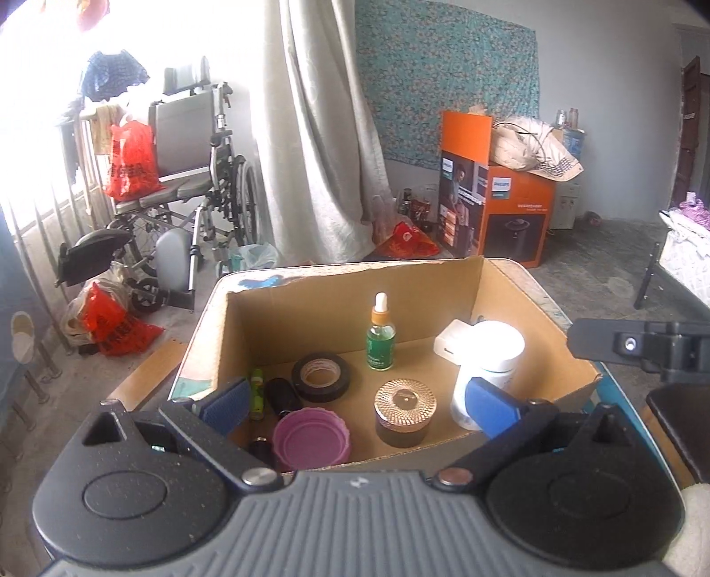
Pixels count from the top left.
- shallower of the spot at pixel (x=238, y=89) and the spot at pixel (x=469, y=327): spot at pixel (x=469, y=327)
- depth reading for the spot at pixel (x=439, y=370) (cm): 39
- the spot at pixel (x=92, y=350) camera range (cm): 107
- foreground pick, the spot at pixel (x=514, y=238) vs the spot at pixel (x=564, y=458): spot at pixel (x=564, y=458)
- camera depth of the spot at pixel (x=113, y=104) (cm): 125
